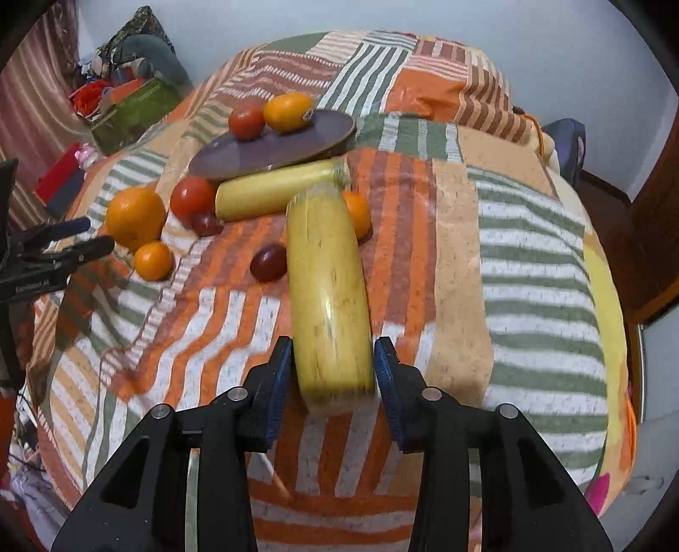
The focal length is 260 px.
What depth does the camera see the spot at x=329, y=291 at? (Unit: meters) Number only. 0.116
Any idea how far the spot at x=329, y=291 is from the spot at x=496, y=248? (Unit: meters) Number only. 0.133
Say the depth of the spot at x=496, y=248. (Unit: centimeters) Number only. 16.3
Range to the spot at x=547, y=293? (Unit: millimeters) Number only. 135
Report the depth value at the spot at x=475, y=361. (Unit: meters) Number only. 0.111
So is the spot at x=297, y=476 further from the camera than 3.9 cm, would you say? Yes.
